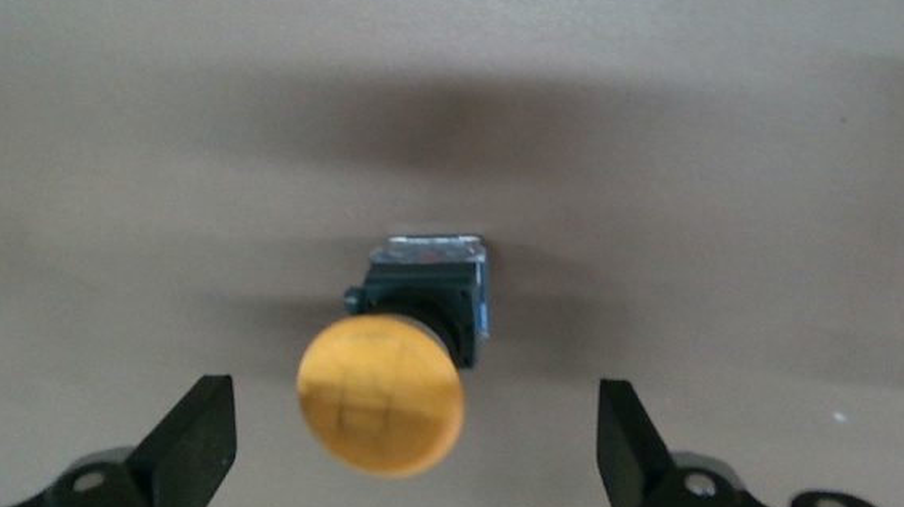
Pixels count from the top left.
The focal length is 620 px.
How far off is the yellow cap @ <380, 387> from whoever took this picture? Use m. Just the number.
0.136
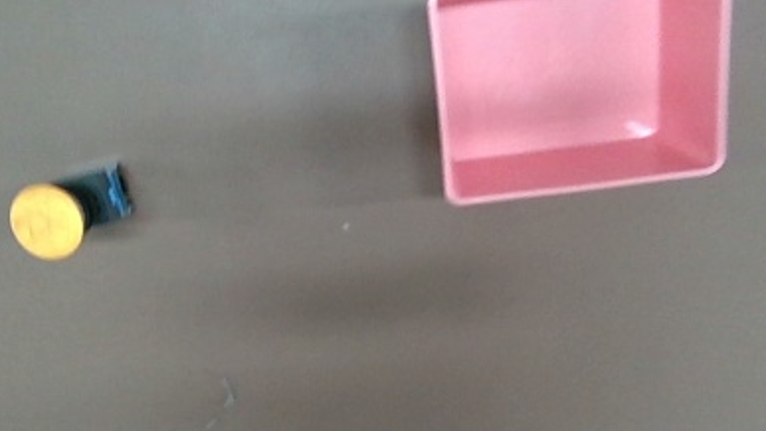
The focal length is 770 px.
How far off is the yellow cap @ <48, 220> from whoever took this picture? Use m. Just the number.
0.393
